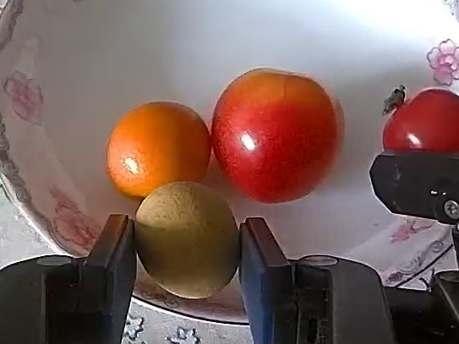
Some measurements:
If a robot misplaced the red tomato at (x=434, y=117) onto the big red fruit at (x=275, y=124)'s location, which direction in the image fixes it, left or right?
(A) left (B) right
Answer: B
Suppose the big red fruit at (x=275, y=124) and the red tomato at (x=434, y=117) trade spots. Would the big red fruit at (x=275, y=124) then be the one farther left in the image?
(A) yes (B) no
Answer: B
